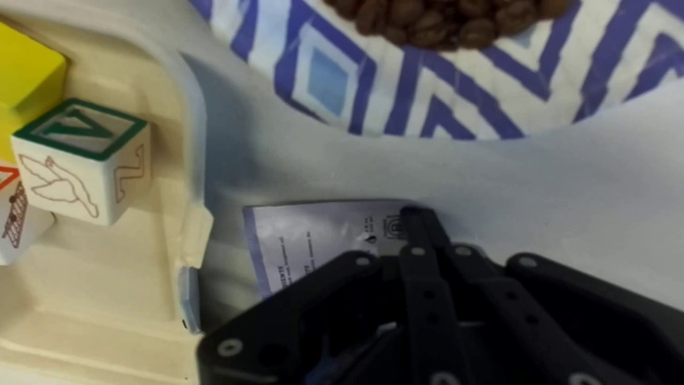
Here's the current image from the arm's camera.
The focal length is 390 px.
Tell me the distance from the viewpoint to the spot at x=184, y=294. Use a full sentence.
The camera depth at the spot at x=184, y=294 is 17 cm.
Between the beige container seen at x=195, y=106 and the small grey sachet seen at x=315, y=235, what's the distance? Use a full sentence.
The estimated distance from the small grey sachet seen at x=315, y=235 to the beige container seen at x=195, y=106 is 9 cm.
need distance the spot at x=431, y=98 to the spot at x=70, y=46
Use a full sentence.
Measured point to point, the spot at x=431, y=98 and the spot at x=70, y=46 are 12 cm apart.
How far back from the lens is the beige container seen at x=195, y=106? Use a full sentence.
The beige container seen at x=195, y=106 appears at a camera distance of 11 cm.
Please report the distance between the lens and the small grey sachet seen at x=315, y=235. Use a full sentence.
The small grey sachet seen at x=315, y=235 appears at a camera distance of 18 cm.
